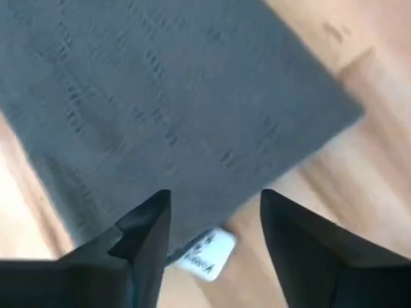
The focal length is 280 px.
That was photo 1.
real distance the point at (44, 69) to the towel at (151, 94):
9 cm
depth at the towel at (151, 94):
19 cm
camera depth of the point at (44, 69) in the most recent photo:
21 cm
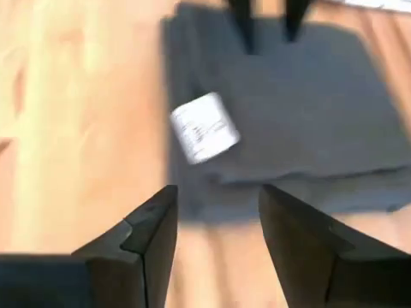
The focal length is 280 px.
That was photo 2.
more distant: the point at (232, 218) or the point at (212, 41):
the point at (212, 41)
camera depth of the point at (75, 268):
3 cm
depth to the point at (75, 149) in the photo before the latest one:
20 cm
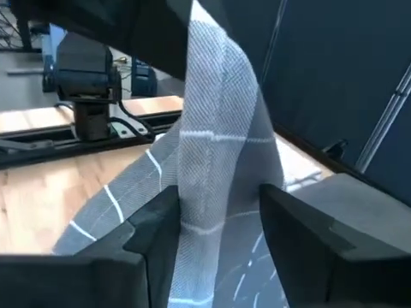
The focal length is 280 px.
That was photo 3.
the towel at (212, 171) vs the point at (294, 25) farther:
the point at (294, 25)
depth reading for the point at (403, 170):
133 cm
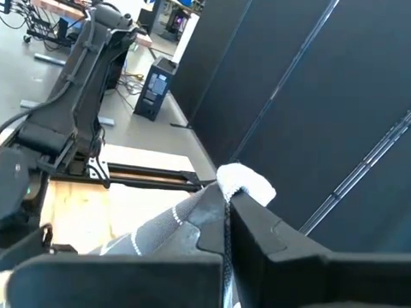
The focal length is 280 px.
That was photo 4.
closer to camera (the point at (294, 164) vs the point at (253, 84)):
the point at (294, 164)
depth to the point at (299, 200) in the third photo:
9 cm
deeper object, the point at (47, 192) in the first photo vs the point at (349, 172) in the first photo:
the point at (47, 192) in the first photo
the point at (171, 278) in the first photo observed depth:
19 cm
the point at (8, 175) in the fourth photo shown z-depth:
30 cm
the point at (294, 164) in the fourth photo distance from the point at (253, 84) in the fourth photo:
71 cm
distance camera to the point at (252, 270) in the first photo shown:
18 cm
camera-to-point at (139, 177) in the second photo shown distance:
22 cm
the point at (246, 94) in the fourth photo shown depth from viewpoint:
217 cm
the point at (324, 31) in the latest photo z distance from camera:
172 cm
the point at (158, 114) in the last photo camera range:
258 cm
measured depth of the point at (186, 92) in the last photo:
286 cm
